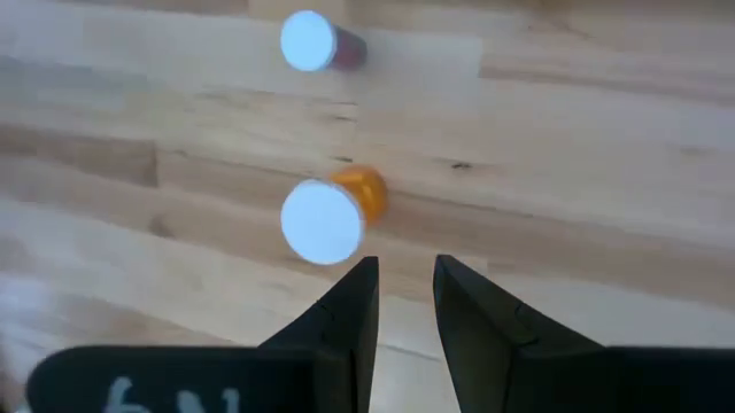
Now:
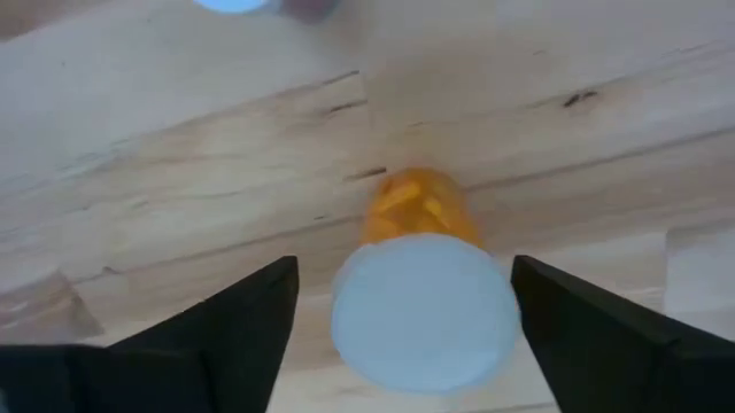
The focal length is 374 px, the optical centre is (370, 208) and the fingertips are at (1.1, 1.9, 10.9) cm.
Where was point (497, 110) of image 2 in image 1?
[419, 154]
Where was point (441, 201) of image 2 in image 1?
[372, 189]
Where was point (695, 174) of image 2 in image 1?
[509, 234]
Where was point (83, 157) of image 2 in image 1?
[203, 86]
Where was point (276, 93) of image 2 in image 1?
[312, 97]
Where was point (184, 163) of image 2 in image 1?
[250, 111]
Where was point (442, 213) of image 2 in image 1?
[370, 196]
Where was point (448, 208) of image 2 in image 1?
[374, 195]
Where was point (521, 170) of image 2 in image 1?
[419, 192]
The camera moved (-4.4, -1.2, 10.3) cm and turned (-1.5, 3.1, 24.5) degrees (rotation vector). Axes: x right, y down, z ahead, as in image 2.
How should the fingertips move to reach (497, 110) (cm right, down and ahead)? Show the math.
Match in image 1: (419, 154)
Lens distortion: small
With the camera's turn undone = (419, 154) rotated by (1.5, -3.1, -24.5) degrees = (371, 133)
Shift in x = 371 − 497 = -126 px
Pixels from centre = 371 − 370 = 1 px
Depth = (focal length × move right − pixels from centre × move ahead) ÷ shift = (374 × (-4.4) − 1 × 10.3) ÷ (-126) = (-1645.6 − 10.3) ÷ (-126) = -1655.9 ÷ (-126) = 13.1 cm
Right of the camera = (x − centre x) × depth ÷ focal length = (497 − 370) × 13.1 ÷ 374 = 4.4 cm
Down from the camera = (y − centre y) × depth ÷ focal length = (110 − 208) × 13.1 ÷ 374 = -3.4 cm
From the fingertips = (right, down, depth) − fingertips = (4.4, -3.4, 13.1) − (1.1, 1.9, 10.9) = (3.3, -5.3, 2.2) cm
Between the fingers? no
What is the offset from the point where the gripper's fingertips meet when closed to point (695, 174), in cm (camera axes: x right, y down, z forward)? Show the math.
Match in image 1: (509, 234)
Lens distortion: small
With the camera's turn undone = (509, 234) rotated by (1.5, -3.1, -24.5) degrees = (483, 169)
Shift in x = 483 − 695 = -212 px
Pixels from centre = 483 − 370 = 113 px
Depth = (focal length × move right − pixels from centre × move ahead) ÷ shift = (374 × (-4.4) − 113 × 10.3) ÷ (-212) = (-1645.6 − 1163.9) ÷ (-212) = -2809.5 ÷ (-212) = 13.3 cm
Right of the camera = (x − centre x) × depth ÷ focal length = (695 − 370) × 13.3 ÷ 374 = 11.6 cm
Down from the camera = (y − centre y) × depth ÷ focal length = (174 − 208) × 13.3 ÷ 374 = -1.2 cm
From the fingertips = (right, down, depth) − fingertips = (11.6, -1.2, 13.3) − (1.1, 1.9, 10.9) = (10.5, -3.1, 2.4) cm
Between the fingers? no
